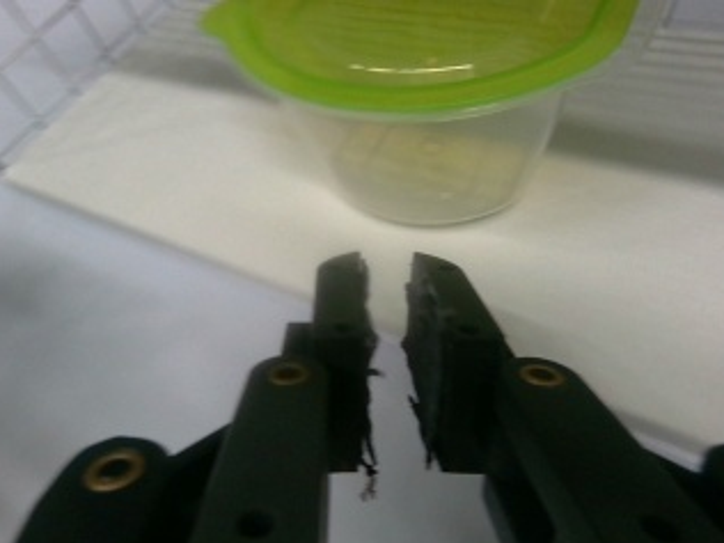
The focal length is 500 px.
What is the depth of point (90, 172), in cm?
20.9
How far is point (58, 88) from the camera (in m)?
0.27
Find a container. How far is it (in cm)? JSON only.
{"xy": [379, 108], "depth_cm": 10.7}
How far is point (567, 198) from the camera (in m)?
0.15
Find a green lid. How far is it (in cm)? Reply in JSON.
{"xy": [331, 46], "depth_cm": 13.0}
